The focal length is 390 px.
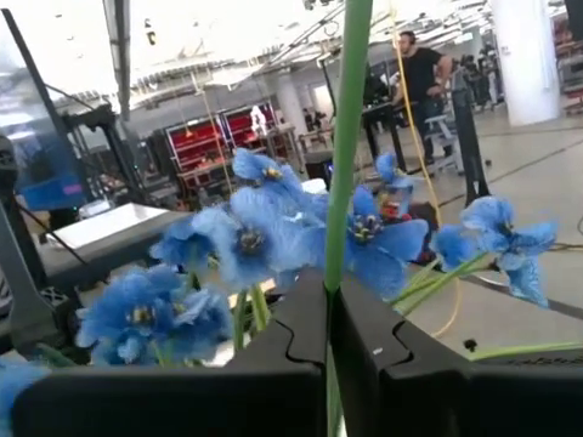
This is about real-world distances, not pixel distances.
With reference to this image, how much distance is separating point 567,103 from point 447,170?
5.685 feet

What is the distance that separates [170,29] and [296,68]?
1.534 meters

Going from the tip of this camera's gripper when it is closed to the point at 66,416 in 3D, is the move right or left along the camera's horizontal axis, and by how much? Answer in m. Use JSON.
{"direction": "left", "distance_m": 0.031}

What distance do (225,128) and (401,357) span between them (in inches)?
194.43

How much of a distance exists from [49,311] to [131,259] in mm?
445

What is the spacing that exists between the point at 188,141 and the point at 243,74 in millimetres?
1048

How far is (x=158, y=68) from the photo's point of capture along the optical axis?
455.6 centimetres

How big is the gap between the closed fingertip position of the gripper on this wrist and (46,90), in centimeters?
92.0

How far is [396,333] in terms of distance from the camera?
0.068 meters

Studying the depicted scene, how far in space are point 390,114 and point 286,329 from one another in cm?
445.0

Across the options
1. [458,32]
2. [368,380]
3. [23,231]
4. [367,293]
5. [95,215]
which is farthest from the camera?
[458,32]

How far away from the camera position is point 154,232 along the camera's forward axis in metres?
1.003

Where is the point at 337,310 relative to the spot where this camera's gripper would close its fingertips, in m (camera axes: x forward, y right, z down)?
(-0.024, 0.000, 0.001)

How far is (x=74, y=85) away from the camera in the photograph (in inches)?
164.22

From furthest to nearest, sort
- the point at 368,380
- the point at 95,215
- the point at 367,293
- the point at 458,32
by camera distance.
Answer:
1. the point at 458,32
2. the point at 95,215
3. the point at 367,293
4. the point at 368,380

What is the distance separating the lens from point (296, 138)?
496.2cm

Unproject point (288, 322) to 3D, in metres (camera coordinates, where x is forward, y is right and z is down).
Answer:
(0.072, -0.001, 0.019)

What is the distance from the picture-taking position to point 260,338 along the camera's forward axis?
66 millimetres

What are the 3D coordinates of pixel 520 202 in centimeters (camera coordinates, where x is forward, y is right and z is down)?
(305.7, 179.6, -12.9)

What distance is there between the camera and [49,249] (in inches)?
40.61

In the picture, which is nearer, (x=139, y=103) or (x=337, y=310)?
(x=337, y=310)

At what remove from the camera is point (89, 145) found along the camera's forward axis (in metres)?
1.356

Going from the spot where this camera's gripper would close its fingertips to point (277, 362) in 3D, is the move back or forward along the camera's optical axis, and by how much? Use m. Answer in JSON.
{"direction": "back", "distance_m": 0.051}

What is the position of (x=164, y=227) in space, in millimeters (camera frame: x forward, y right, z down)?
(1023, -332, 24)

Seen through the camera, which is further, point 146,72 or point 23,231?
point 146,72

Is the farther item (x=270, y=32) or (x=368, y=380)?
(x=270, y=32)

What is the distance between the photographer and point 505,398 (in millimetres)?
34
